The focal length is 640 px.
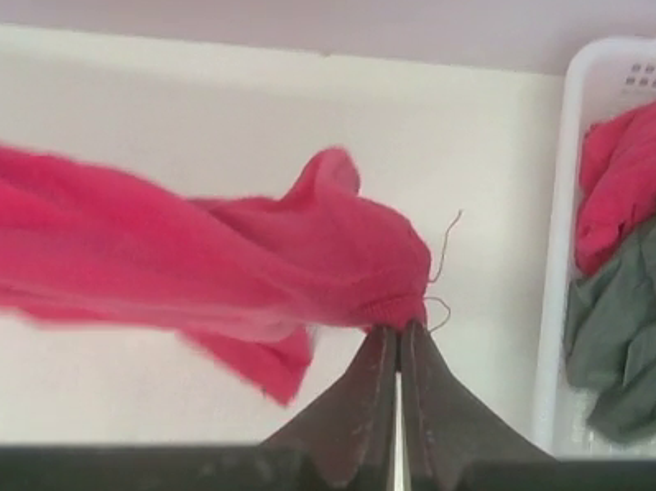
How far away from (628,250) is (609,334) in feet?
0.20

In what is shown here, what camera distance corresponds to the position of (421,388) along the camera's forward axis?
0.10 meters

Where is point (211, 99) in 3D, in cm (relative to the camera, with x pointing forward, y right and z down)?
(62.6, -10.8, -13.7)

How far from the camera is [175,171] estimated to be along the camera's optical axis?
2.002 feet

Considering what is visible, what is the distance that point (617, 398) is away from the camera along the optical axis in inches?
18.32

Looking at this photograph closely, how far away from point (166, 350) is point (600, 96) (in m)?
0.41

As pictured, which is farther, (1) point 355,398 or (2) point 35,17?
(2) point 35,17

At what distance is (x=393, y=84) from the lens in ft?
1.97

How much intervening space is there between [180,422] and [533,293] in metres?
0.31

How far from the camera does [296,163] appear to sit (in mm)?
591

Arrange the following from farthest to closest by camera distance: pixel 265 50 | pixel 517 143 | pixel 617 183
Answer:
pixel 265 50 > pixel 517 143 > pixel 617 183

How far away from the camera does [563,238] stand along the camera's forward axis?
42.6 cm

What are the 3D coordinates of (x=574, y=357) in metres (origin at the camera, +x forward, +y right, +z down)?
(0.449, 0.180, 0.082)

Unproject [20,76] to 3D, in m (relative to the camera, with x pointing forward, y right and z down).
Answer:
(0.669, -0.299, -0.165)

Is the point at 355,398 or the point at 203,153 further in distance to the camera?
the point at 203,153

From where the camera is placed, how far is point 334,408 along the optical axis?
0.09 meters

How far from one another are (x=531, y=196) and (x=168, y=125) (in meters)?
0.34

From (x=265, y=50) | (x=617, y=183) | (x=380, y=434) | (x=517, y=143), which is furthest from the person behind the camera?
(x=265, y=50)

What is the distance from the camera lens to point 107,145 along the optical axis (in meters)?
0.63

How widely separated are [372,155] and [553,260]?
0.704ft

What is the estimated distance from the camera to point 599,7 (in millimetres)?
478

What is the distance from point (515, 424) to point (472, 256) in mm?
143

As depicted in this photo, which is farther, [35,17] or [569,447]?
[35,17]
